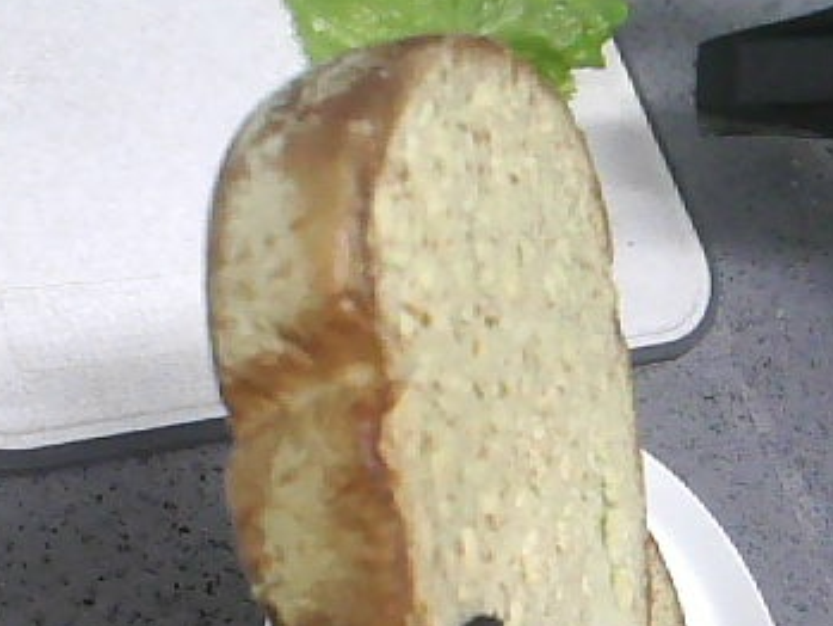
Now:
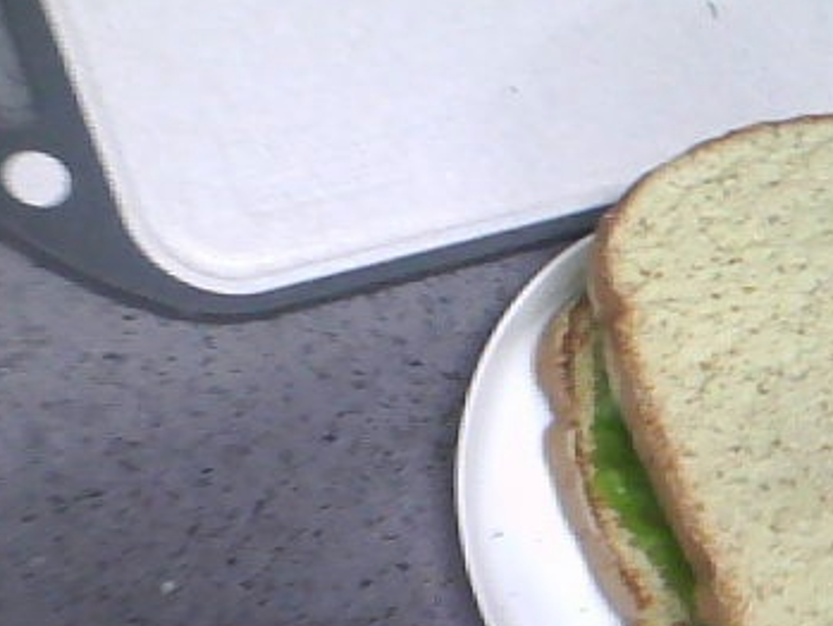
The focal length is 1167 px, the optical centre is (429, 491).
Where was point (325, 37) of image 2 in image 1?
[113, 207]
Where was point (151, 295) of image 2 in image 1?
out of view
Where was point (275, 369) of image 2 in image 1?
[37, 528]
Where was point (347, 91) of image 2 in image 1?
[131, 262]
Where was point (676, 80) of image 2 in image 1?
hidden
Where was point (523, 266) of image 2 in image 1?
hidden
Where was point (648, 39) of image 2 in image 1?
hidden
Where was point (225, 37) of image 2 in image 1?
[11, 195]
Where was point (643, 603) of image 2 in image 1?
out of view
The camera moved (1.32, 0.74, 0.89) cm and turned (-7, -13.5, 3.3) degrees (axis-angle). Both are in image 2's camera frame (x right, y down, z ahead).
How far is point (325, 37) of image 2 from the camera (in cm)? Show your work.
In image 1: (113, 207)
Lens distortion: small
Without the rotation = (113, 207) rotated by (7, 13.5, -3.3) degrees = (370, 75)
Disparity in x = 370 - 325 = 45 px
Pixels from centre = 370 - 429 = -59 px
Depth = (focal length * move right - pixels from centre * move ahead) / disparity = (1167 * 1.32 - (-59) * 0.89) / 45 = (1540.44 - (-52.51)) / 45 = 1592.95 / 45 = 35.4 cm
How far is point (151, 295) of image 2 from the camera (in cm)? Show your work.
In image 1: out of view, so can't triangulate
Depth ≈ 31.3 cm
